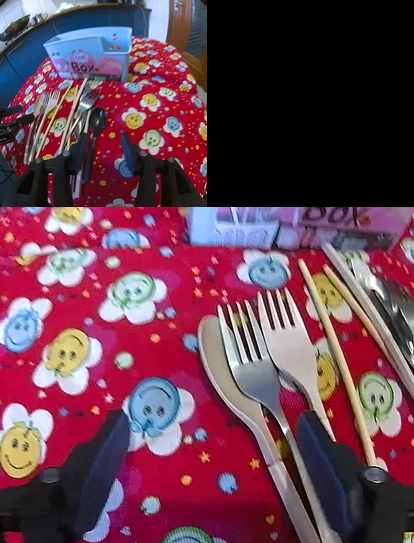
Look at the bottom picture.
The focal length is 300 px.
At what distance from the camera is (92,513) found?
77mm

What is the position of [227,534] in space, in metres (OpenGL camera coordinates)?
(0.009, -0.072, -0.122)

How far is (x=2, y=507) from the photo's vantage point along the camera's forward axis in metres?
0.065

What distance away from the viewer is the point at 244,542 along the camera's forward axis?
12.0 centimetres

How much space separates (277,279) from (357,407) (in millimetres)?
94

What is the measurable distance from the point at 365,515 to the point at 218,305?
0.442ft

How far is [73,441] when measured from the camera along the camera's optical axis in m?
0.135

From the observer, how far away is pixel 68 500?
7.1cm

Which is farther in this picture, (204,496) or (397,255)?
(397,255)

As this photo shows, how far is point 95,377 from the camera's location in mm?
149

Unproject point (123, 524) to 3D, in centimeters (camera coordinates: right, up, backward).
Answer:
(-3.8, -6.9, -12.2)

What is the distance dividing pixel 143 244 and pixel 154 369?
0.113 metres

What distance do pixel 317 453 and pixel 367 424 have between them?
2.79 inches

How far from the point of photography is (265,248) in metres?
0.196

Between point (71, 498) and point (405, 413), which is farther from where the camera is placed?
point (405, 413)

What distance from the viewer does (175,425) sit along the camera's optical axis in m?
0.142

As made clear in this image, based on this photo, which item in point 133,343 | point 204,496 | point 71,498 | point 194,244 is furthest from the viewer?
point 194,244

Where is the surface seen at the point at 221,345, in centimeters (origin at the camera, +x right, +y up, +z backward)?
(0.8, 1.5, -15.5)

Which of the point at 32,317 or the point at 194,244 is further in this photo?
the point at 194,244

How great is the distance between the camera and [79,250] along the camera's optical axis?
184 millimetres

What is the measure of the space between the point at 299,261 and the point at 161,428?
0.138m

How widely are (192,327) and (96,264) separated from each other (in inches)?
3.25

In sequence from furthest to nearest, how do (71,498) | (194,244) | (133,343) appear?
(194,244) → (133,343) → (71,498)
